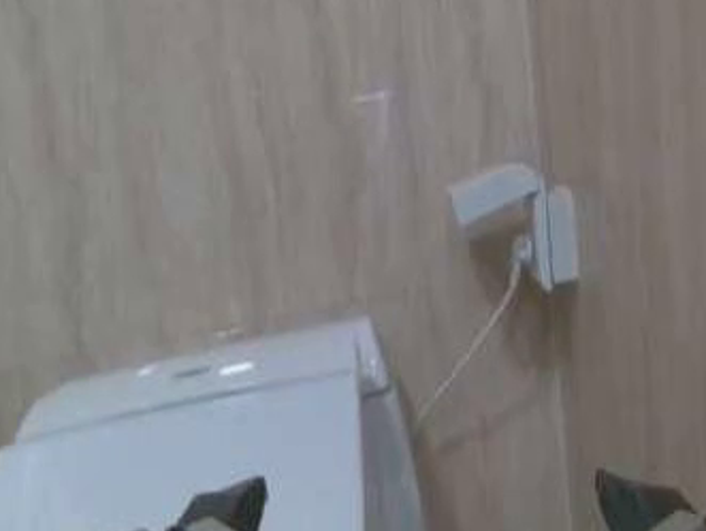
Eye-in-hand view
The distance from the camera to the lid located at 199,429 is 67 centimeters.
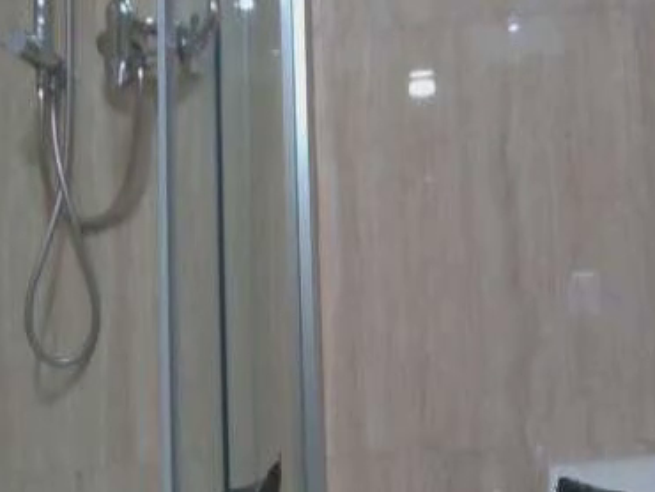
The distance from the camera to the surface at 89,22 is 115 centimeters.
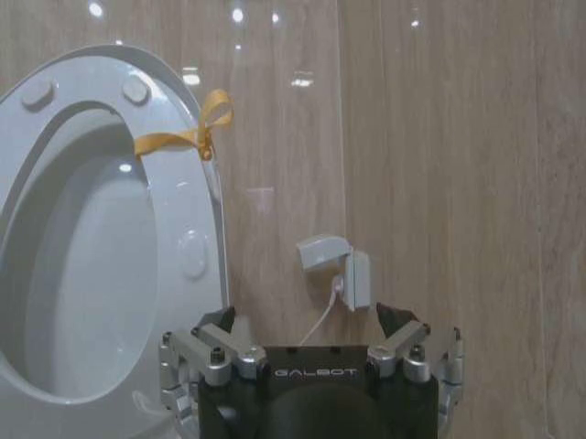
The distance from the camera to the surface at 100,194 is 46 centimeters.
